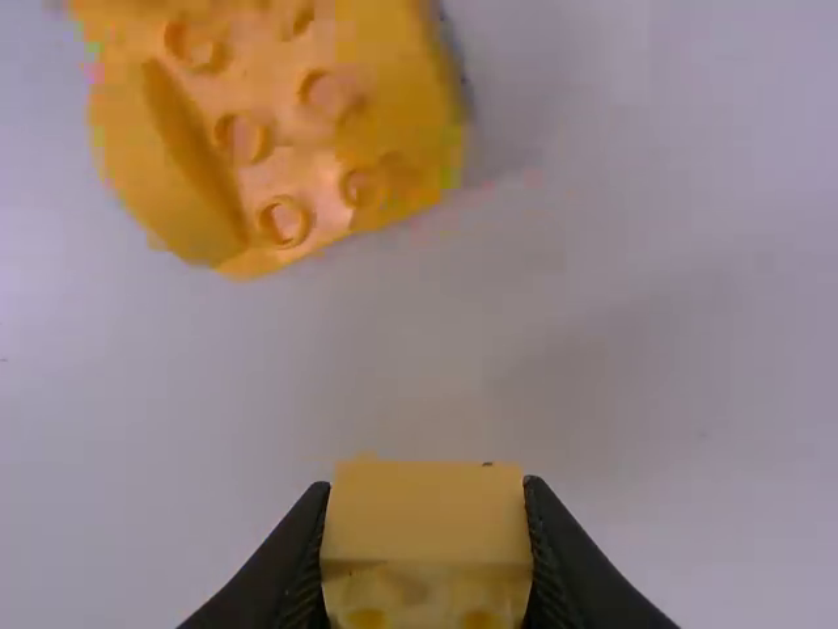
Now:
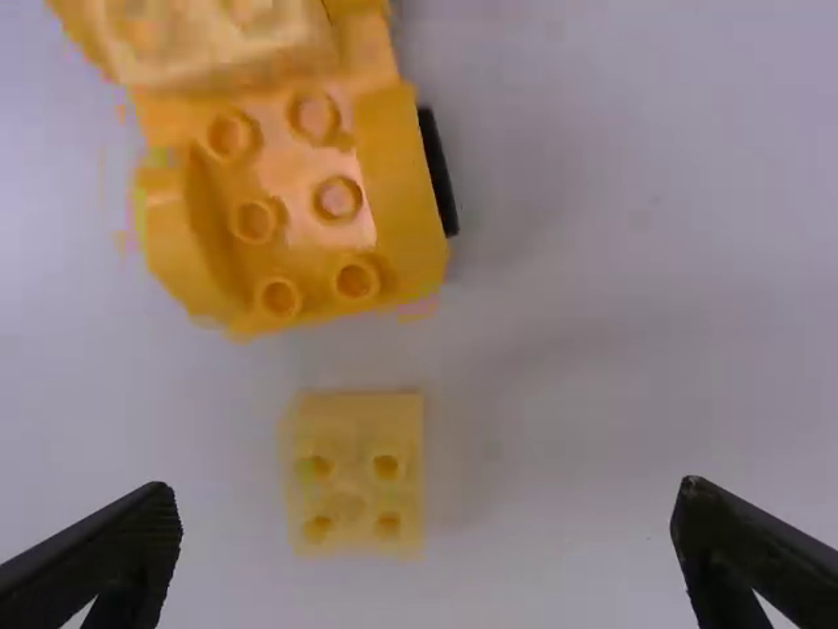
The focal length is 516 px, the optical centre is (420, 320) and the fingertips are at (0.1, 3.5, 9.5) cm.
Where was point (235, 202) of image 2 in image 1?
[211, 115]
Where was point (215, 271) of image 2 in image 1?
[198, 197]
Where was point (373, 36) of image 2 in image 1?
out of view
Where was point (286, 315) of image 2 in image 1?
[291, 244]
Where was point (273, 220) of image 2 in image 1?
[258, 132]
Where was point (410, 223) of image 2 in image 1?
[416, 103]
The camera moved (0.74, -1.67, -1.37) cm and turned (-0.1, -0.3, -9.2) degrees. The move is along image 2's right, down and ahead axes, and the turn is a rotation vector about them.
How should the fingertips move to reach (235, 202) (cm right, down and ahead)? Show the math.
Match in image 1: (211, 115)
Lens distortion: small
Without the rotation = (211, 115) rotated by (0.1, 0.3, 9.2) degrees = (249, 84)
Shift in y = 84 - 202 = -118 px
Pixels from centre = 84 - 320 = -236 px
Depth = (focal length × move down - pixels from centre × move ahead) / shift = (516 × (-1.67) - (-236) × (-1.37)) / (-118) = (-861.72 - 323.32) / (-118) = -1185.04 / (-118) = 10.0 cm
Right of the camera = (x - centre x) × depth / focal length = (235 - 420) × 10.0 / 516 = -3.6 cm
Down from the camera = (y - centre y) × depth / focal length = (202 - 320) × 10.0 / 516 = -2.3 cm
From the fingertips = (right, down, depth) - fingertips = (-3.6, -2.3, 10.0) - (0.1, 3.5, 9.5) = (-3.7, -5.8, 0.5) cm
If I closed now, would that point be between the fingertips? no
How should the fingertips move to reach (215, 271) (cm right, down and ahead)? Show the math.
Match in image 1: (198, 197)
Lens distortion: small
Without the rotation = (198, 197) rotated by (0.1, 0.3, 9.2) degrees = (224, 163)
Shift in y = 163 - 271 = -108 px
Pixels from centre = 163 - 320 = -157 px
Depth = (focal length × move down - pixels from centre × move ahead) / shift = (516 × (-1.67) - (-157) × (-1.37)) / (-108) = (-861.72 - 215.09) / (-108) = -1076.81 / (-108) = 10.0 cm
Right of the camera = (x - centre x) × depth / focal length = (215 - 420) × 10.0 / 516 = -4.0 cm
Down from the camera = (y - centre y) × depth / focal length = (271 - 320) × 10.0 / 516 = -0.9 cm
From the fingertips = (right, down, depth) - fingertips = (-4.0, -0.9, 10.0) - (0.1, 3.5, 9.5) = (-4.1, -4.4, 0.5) cm
If I closed now, would that point be between the fingertips? no
